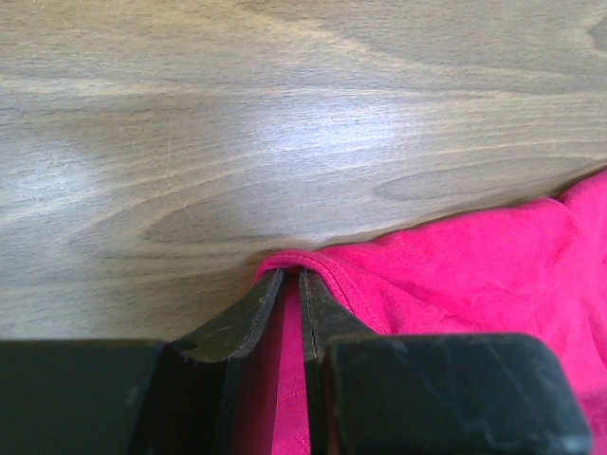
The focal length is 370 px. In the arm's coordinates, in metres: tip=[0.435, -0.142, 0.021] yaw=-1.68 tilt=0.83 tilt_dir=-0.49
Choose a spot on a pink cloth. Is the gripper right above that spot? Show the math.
Pink cloth: pixel (522, 269)
Where the gripper would land: (291, 273)
Offset right in the image ≈ 0.121 m
Offset up in the image ≈ -0.009 m
Image right, in the arm's axes = (cos(yaw), sin(yaw)) = (cos(-1.68), sin(-1.68)) = (-0.109, -0.994)
Image up, in the arm's axes = (-sin(yaw), cos(yaw)) = (0.994, -0.109)
Move = offset right · image right + offset up · image up = 0.121 · (-0.109, -0.994) + (-0.009) · (0.994, -0.109) = (-0.022, -0.119) m
Target = tip + move = (0.435, -0.142) + (-0.022, -0.119) = (0.413, -0.261) m
Length of the move = √((-0.022)² + (-0.119)²) = 0.121 m
Lined up (within 0.02 m)? 0.121 ≥ 0.02, so no
